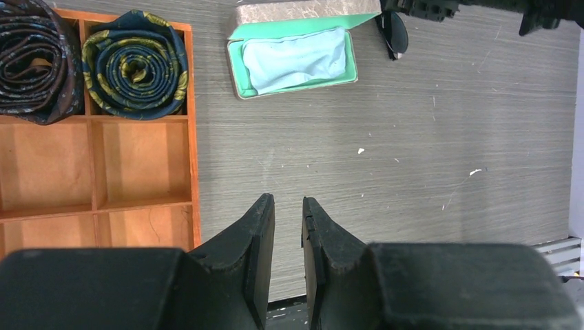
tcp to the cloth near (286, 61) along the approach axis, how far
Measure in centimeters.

24.5

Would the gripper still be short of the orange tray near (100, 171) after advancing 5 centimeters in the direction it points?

yes

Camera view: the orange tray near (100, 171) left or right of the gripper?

left

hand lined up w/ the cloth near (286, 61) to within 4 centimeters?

no

